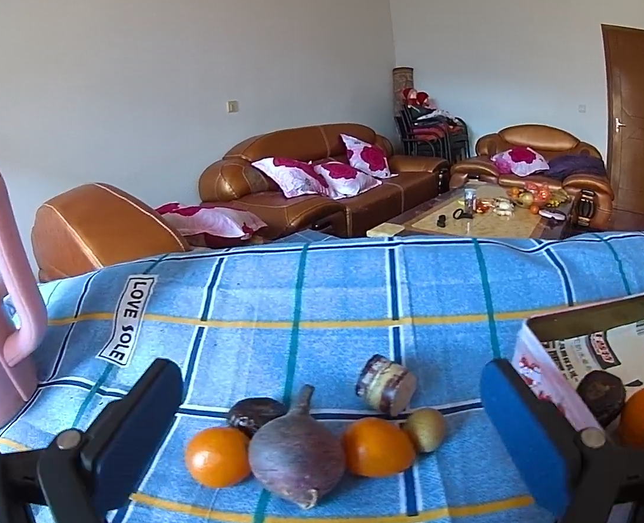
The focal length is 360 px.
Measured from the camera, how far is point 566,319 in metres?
0.22

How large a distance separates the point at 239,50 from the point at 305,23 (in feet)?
2.84

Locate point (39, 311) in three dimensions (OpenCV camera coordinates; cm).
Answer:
(-22.1, 3.9, 21.6)

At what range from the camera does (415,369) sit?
0.24 meters

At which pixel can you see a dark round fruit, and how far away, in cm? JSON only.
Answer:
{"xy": [256, 412], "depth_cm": 19.7}

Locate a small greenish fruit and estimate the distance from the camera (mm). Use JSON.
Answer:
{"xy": [424, 428], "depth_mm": 178}

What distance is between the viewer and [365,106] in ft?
11.95

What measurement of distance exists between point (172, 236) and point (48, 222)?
54.2 cm

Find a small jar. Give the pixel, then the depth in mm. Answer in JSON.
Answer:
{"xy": [388, 382], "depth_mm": 206}

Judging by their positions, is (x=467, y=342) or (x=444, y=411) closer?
(x=444, y=411)

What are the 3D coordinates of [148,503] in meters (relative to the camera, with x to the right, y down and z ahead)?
(-0.098, 0.136, 0.152)

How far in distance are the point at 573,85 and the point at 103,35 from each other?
425.7 cm

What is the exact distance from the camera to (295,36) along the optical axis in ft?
9.05

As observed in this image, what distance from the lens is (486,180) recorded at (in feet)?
9.46

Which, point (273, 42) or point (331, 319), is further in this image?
point (273, 42)

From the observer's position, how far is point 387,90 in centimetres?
391.7

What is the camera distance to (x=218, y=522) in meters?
0.15

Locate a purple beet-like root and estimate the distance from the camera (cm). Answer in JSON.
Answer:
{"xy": [296, 452], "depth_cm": 15.0}

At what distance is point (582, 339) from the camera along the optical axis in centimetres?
22.7

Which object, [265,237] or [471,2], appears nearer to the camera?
[265,237]

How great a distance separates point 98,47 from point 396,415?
7.921 ft
